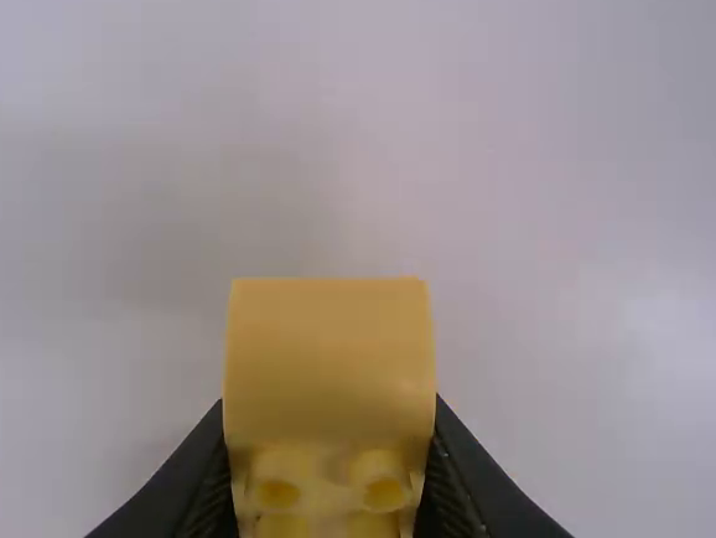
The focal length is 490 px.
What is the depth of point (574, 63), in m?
0.146
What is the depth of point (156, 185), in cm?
14.2
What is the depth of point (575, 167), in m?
0.151
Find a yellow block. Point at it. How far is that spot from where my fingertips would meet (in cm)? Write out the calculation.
Where the fingertips would meet: pixel (332, 420), depth: about 9.5 cm
Yellow block: pixel (328, 388), depth: about 7.5 cm
Forward = object depth - fingertip depth = 7.5 - 9.5 = -2.0 cm
Right of the fingertips: about -0.1 cm
Down from the fingertips: about -1.2 cm
Straight-line distance = sqrt(forward^2 + right^2 + down^2) = sqrt((-2.0)^2 + (-0.1)^2 + (-1.2)^2) = 2.3 cm
